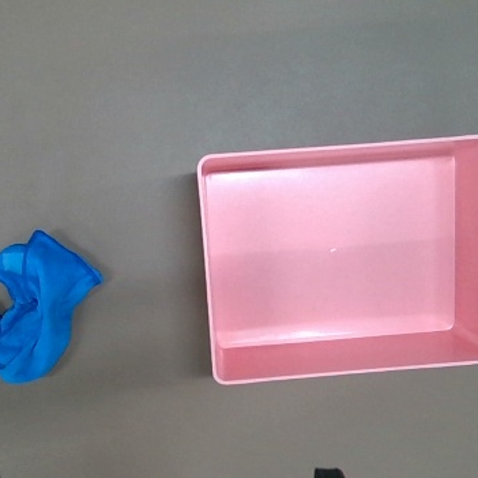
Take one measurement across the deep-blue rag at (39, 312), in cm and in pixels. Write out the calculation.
True span ≈ 14.6 cm
Opposite edges: (12, 245), (58, 359)
Apparent span = √((58 - 12)² + (359 - 245)²) = 123 px
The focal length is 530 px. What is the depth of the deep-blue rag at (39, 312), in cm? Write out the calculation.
Depth = focal length × true span / apparent span = 530 × 14.6 / 123 = 62.9 cm
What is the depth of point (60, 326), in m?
0.635
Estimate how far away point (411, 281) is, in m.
0.645
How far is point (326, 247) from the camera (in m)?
0.636
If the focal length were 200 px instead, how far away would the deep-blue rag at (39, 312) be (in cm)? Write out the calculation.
Depth = focal length × true span / apparent span = 200 × 14.6 / 123 = 23.7 cm
